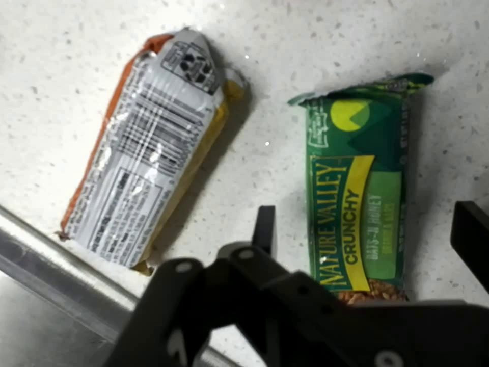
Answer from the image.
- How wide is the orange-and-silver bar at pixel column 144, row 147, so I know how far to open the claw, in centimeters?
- about 4.1cm
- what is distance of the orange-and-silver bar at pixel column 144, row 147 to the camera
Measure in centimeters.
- about 14.7cm
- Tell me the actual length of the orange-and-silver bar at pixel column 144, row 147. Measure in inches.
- about 4.2in
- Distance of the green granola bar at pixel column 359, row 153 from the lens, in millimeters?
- about 145mm
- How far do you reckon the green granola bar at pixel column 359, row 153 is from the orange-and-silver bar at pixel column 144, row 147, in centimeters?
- about 8.4cm
